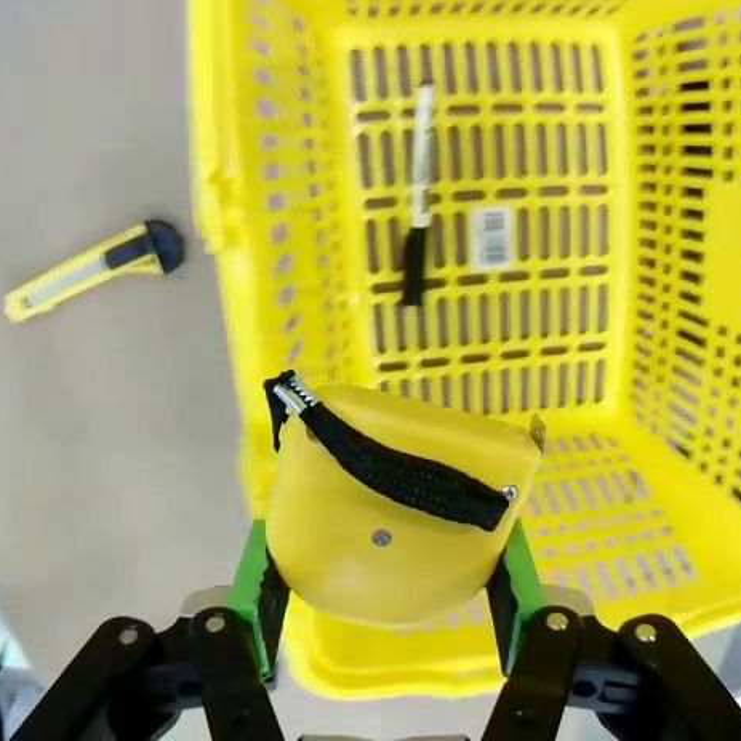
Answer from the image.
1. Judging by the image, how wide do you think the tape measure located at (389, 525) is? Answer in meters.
I'd put it at 0.052 m.
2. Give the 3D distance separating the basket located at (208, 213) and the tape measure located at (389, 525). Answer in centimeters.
approx 10.8 cm
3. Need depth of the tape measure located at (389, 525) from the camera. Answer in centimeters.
About 11.7 cm.
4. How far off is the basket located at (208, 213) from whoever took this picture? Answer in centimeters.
Maybe 16.6 cm.
